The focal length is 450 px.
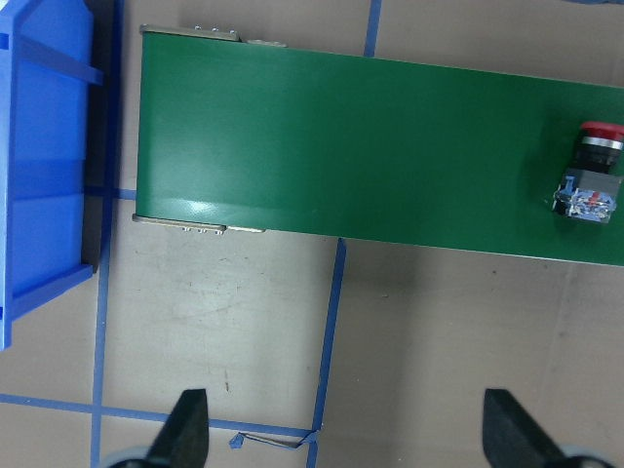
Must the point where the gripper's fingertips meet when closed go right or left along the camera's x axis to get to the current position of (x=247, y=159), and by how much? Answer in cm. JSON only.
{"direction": "left", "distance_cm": 6.9}

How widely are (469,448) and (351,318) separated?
0.660 ft

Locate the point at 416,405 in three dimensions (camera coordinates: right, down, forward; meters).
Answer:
(0.111, 0.184, 0.492)

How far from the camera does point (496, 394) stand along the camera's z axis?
139 mm

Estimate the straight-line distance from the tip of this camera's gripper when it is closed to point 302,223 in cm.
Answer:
23.8

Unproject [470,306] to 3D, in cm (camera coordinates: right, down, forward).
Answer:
(16.3, 7.4, 47.3)

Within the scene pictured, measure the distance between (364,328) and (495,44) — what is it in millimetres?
308

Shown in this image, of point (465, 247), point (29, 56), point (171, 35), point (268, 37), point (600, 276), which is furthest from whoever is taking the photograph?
point (600, 276)

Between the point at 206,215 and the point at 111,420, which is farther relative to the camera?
the point at 111,420

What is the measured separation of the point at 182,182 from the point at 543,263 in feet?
1.198

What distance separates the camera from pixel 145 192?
38.2 centimetres

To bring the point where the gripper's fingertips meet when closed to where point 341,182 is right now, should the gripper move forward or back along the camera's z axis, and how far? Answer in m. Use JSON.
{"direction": "forward", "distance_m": 0.223}

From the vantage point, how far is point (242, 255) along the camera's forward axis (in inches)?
18.22

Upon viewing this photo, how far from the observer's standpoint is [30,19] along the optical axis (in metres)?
0.317

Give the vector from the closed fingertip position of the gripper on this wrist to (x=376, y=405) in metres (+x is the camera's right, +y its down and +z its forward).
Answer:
(0.055, 0.126, 0.331)

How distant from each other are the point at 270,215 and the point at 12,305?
0.206 metres

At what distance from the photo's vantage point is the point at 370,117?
375 millimetres

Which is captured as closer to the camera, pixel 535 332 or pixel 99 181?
pixel 99 181

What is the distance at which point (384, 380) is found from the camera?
0.487 metres

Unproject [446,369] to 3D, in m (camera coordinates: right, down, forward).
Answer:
(0.141, 0.143, 0.485)

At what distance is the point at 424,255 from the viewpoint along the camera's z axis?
464 mm

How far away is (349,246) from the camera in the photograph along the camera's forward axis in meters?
0.462

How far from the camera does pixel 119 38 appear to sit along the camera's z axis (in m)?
0.427

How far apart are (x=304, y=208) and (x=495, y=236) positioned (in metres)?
0.167

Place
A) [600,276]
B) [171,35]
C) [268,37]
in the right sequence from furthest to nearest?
1. [600,276]
2. [268,37]
3. [171,35]

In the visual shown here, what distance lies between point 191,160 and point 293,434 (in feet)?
1.033
